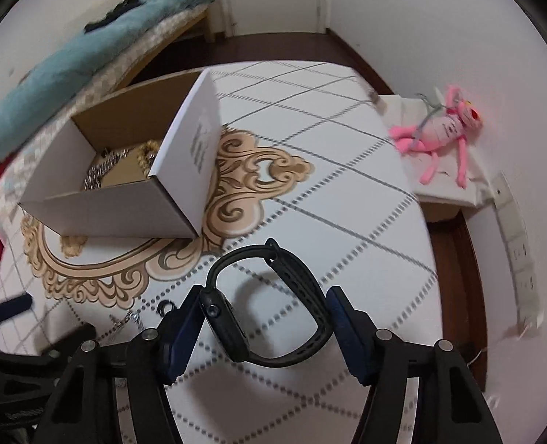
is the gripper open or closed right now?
it looks open, with its two black fingers spread apart.
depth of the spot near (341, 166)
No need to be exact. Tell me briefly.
Roughly 0.18 metres from the viewpoint.
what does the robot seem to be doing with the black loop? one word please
grasping
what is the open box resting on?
the open box is on the table with the patterned cloth.
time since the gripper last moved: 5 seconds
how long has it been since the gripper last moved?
5 seconds
